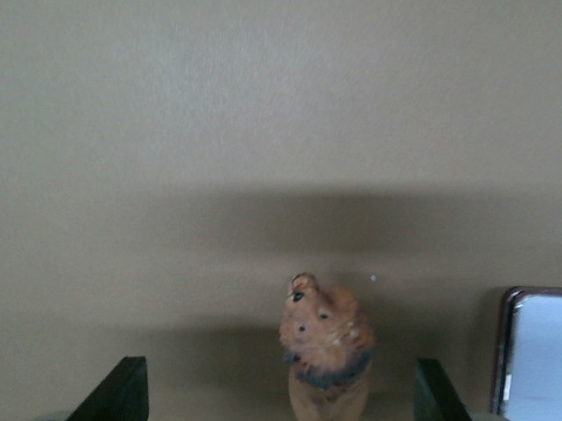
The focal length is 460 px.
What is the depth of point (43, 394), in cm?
21.9
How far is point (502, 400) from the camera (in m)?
0.22
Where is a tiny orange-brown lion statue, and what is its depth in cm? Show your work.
Position in the image: (326, 333)
Edges: (290, 373), (367, 373)
Size in pixels = 367 - 290 = 77 px
Actual size ~ 2.7 cm
Distance = focal length * actual size / size in pixels = 460 * 2.7 / 77 = 16.1 cm
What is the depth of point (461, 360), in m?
0.22
